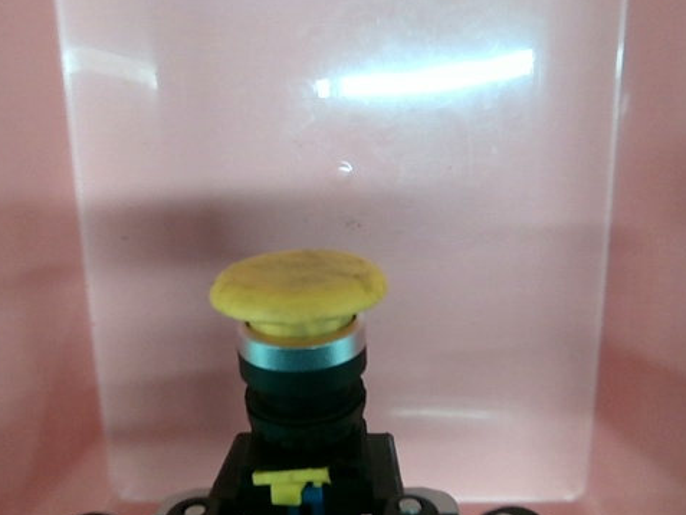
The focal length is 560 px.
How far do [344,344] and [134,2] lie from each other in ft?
0.544

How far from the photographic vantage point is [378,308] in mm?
235

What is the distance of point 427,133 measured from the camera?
21.9 cm

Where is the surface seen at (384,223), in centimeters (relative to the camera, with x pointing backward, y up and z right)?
(-22.7, 1.4, 1.7)

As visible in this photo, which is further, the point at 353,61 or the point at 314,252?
the point at 353,61

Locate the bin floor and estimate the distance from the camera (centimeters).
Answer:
[348,130], 21.9 centimeters

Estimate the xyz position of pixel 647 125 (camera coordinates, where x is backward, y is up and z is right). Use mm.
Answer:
(-196, 47, 109)

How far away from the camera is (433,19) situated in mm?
209

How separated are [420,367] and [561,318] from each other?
63 millimetres

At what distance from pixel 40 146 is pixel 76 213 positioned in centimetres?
3.2

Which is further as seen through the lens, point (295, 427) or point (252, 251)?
point (252, 251)

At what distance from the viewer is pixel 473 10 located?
0.208 meters

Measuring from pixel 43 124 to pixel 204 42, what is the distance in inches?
2.69

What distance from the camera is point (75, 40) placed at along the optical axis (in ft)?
0.706

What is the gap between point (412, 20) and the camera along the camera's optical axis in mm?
210

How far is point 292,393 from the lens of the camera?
4.77 inches

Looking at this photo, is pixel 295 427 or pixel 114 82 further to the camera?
pixel 114 82

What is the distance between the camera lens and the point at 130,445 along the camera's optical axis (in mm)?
253
